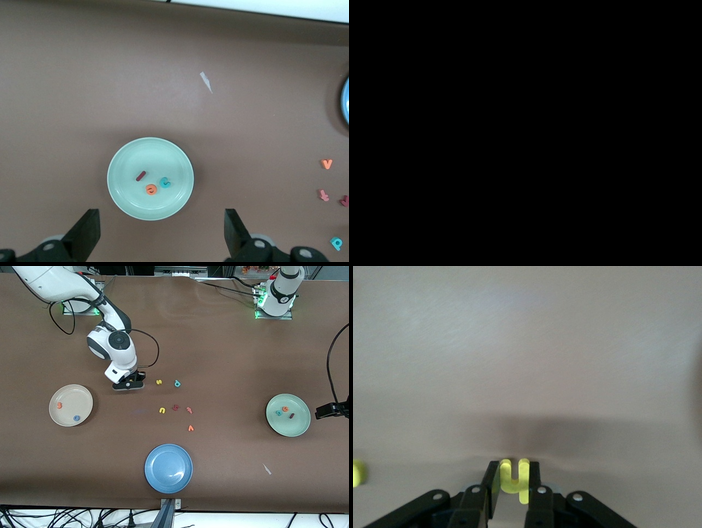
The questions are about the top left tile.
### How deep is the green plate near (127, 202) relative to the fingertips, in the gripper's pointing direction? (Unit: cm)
32.5

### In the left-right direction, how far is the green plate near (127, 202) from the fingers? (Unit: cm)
10.5 left

